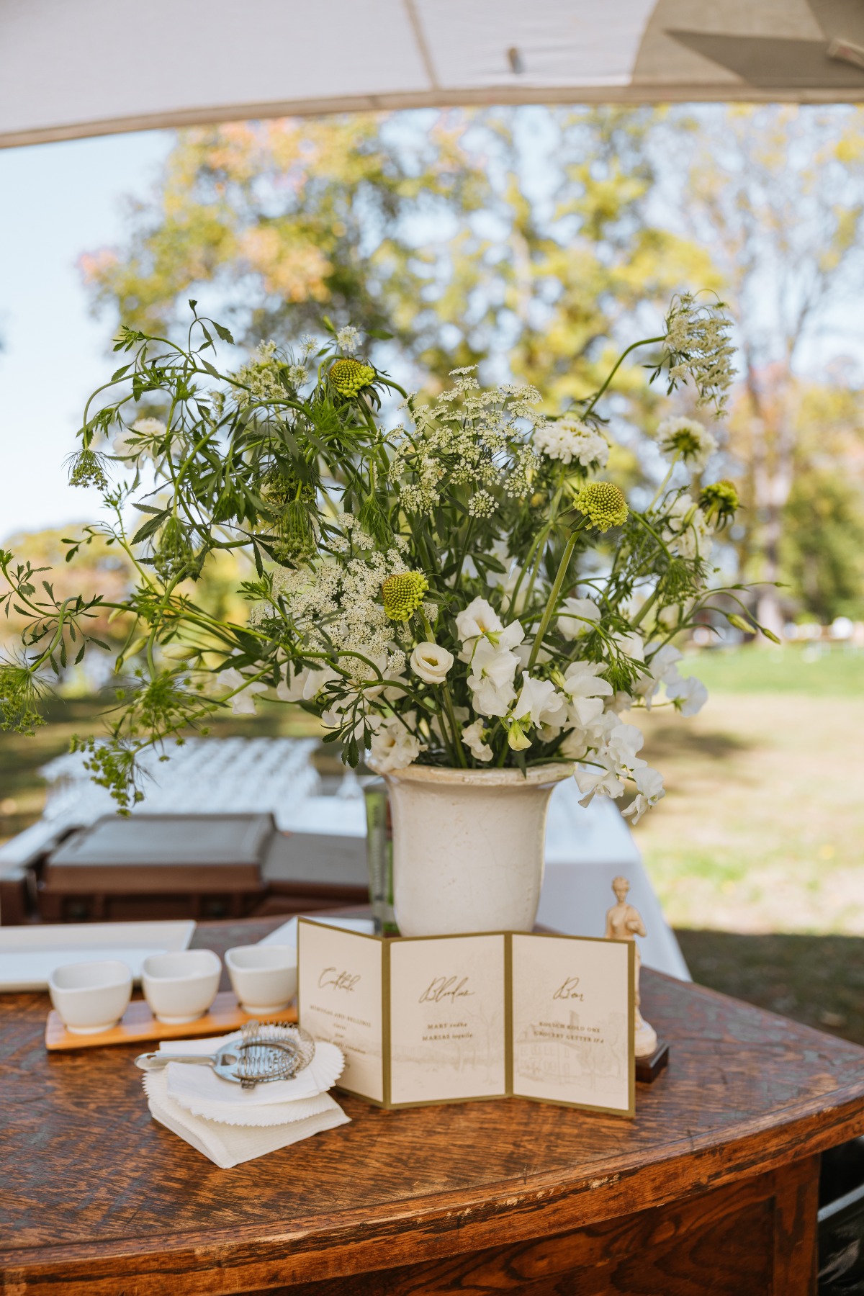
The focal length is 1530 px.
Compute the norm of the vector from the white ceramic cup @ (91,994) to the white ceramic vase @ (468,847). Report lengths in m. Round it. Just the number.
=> 0.4
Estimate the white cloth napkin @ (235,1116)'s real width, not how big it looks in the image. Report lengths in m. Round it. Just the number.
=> 0.1
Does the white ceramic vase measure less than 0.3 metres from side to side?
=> yes
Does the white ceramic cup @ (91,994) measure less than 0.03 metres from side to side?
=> no
